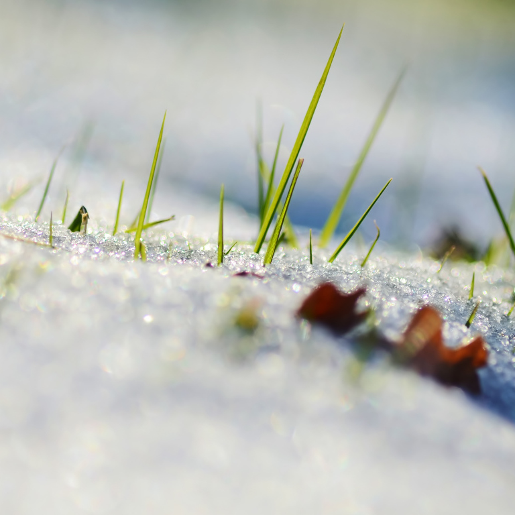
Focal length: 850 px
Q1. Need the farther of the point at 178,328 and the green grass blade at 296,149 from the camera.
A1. The green grass blade at 296,149.

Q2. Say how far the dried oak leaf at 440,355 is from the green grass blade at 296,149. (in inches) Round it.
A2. ~3 in.

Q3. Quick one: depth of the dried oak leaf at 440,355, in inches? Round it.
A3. ~8 in.

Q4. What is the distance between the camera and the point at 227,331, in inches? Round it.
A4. ~8 in.

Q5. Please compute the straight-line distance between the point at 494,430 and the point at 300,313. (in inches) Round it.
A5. ~2 in.

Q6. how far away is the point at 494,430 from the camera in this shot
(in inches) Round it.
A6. ~8 in.

